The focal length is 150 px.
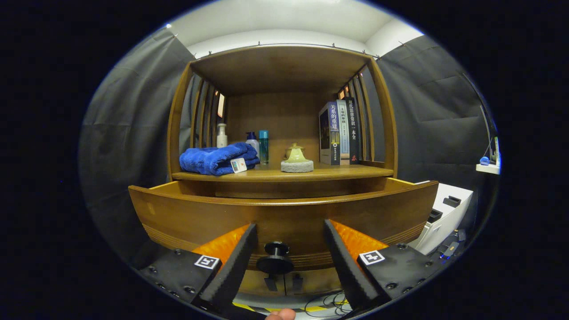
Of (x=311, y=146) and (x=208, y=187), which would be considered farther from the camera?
(x=311, y=146)

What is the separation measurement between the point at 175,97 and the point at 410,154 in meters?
1.66

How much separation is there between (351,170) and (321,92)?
52.2 centimetres

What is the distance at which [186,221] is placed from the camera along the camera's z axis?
0.14 m

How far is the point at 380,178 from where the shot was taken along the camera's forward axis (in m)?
0.31

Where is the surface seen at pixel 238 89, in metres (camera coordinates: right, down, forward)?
(-0.228, -0.404, 0.552)

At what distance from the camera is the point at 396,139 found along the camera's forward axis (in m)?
0.28

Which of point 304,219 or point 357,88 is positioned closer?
point 304,219

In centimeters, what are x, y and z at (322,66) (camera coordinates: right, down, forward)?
(12.0, -39.7, 37.7)

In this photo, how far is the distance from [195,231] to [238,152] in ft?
0.79

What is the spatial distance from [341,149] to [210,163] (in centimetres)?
40.4

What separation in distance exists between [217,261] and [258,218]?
0.08 m

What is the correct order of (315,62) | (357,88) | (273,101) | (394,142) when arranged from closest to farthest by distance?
(394,142) → (315,62) → (357,88) → (273,101)

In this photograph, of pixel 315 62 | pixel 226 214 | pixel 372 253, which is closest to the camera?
pixel 372 253

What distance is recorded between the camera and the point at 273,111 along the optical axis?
64.3 centimetres

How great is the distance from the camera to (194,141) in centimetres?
39.1

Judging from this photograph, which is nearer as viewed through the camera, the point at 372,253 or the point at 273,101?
the point at 372,253

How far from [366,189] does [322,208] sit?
296 mm

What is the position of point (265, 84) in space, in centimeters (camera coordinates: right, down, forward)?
(-10.1, -40.6, 53.6)

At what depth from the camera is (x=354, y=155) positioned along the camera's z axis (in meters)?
0.48

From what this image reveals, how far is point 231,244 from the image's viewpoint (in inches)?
3.77

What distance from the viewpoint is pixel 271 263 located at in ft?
0.34

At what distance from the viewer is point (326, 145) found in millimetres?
537
